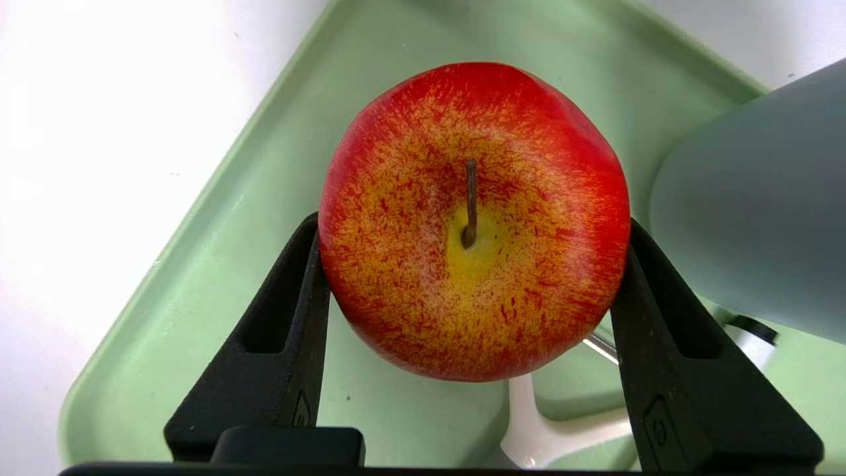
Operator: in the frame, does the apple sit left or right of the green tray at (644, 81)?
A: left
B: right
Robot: A
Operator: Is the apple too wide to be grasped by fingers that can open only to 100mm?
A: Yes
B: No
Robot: B
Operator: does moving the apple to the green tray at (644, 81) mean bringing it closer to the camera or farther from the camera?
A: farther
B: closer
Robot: A
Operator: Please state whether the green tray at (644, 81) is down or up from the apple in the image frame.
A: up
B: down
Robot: A
